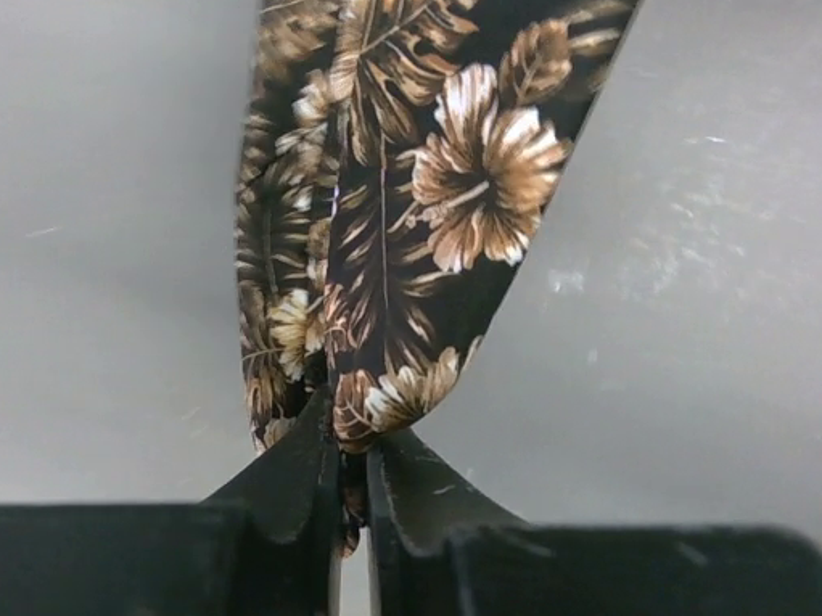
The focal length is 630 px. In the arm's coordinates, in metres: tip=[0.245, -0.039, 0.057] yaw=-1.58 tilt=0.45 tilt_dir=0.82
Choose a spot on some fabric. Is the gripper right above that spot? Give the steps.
Fabric: at (430, 63)
Spot straight below the gripper: (401, 316)
Error right in the picture ≈ 0.014 m
Error up in the picture ≈ 0.076 m
Picture right, in the arm's axes = (cos(yaw), sin(yaw)) = (cos(-1.58), sin(-1.58)) = (-0.009, -1.000)
Picture up, in the arm's axes = (-sin(yaw), cos(yaw)) = (1.000, -0.009)
Move = error right · picture right + error up · picture up = 0.014 · (-0.009, -1.000) + 0.076 · (1.000, -0.009) = (0.076, -0.015) m
New position = tip + move = (0.245, -0.039) + (0.076, -0.015) = (0.321, -0.054) m
Length of the move = √(0.076² + (-0.015)²) = 0.077 m
Lined up (within 0.02 m)? 0.077 ≥ 0.02, so no
